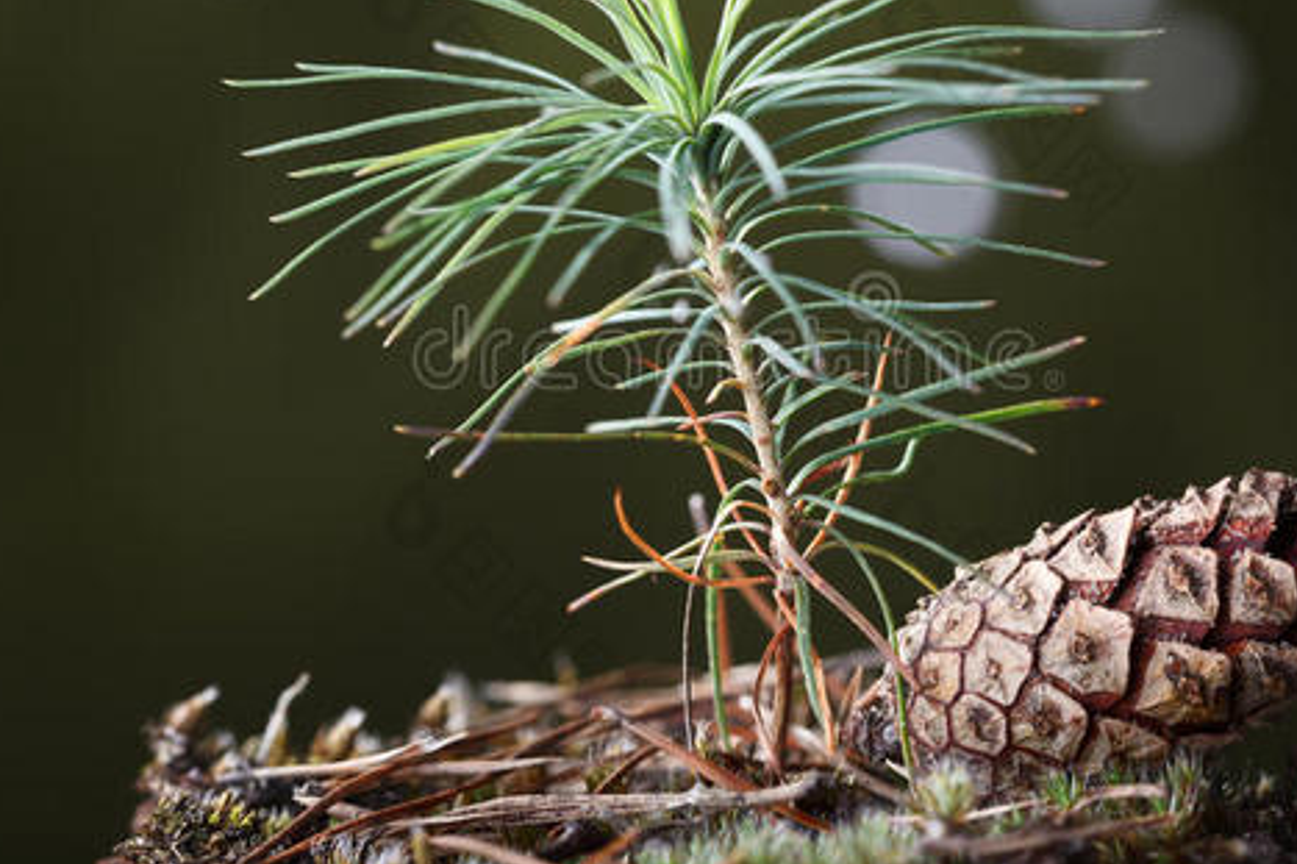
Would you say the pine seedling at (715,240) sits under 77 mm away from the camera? no
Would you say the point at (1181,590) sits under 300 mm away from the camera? yes
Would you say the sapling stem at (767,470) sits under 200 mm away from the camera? yes
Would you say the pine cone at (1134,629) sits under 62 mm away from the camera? no
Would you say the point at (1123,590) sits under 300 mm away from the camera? yes
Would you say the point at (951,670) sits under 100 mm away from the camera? no
